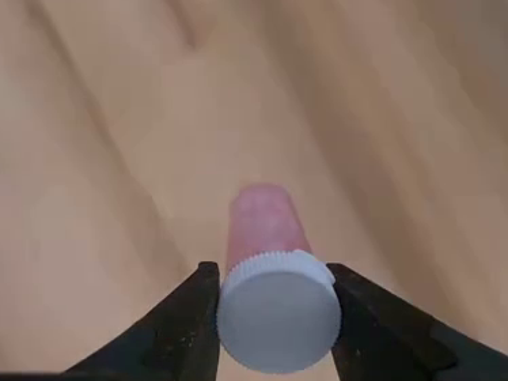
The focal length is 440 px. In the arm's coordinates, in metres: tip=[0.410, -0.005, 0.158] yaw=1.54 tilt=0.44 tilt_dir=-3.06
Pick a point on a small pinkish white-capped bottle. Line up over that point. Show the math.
Small pinkish white-capped bottle: at (266, 283)
Where the gripper would land: (279, 277)
Gap right in the picture ≈ -0.003 m
Gap up in the picture ≈ 0.001 m
Picture right, in the arm's axes = (cos(yaw), sin(yaw)) = (cos(1.54), sin(1.54)) = (0.031, 1.000)
Picture up, in the arm's axes = (-sin(yaw), cos(yaw)) = (-1.000, 0.031)
Move = gap right * picture right + gap up * picture up = -0.003 * (0.031, 1.000) + 0.001 * (-1.000, 0.031) = (-0.001, -0.003) m
Goal = tip + move = (0.410, -0.005) + (-0.001, -0.003) = (0.409, -0.008) m
Length of the move = sqrt((-0.001)^2 + (-0.003)^2) = 0.003 m
Lined up before moving (within 0.02 m)? 0.003 < 0.02, so yes
